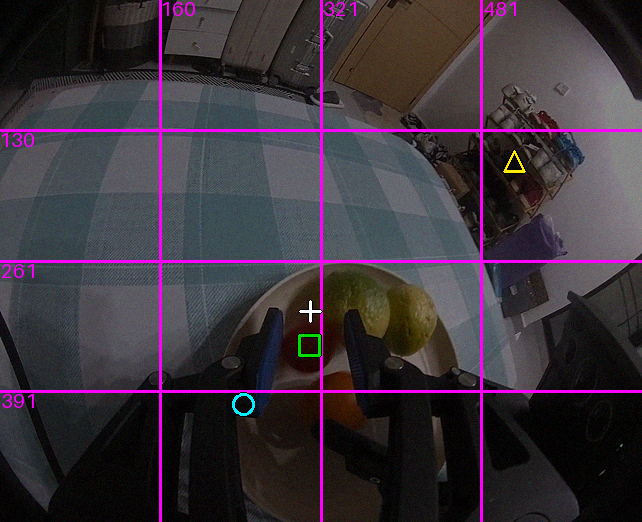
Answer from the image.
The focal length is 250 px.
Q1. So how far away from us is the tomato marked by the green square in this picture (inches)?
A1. 4.7 inches

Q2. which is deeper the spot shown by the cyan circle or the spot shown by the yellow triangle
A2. the spot shown by the yellow triangle

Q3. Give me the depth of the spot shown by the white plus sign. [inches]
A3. 6.4 inches

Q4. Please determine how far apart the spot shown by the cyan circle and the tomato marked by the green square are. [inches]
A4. 2.3 inches

